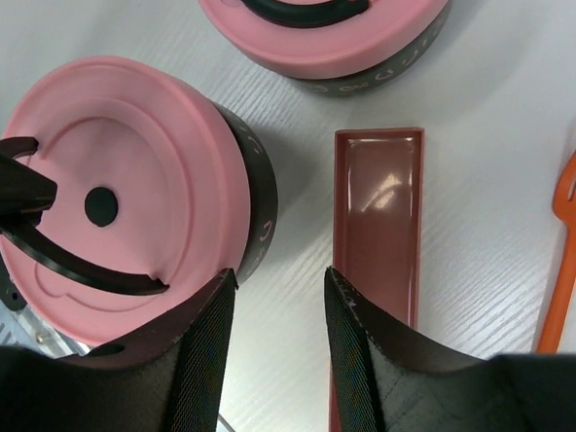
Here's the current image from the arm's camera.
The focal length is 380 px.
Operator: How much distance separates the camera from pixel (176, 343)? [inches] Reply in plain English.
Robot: 3.0 inches, roughly.
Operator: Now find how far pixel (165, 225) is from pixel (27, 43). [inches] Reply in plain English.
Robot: Estimated: 10.4 inches.
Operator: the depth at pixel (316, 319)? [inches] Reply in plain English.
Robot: That's 9.5 inches.
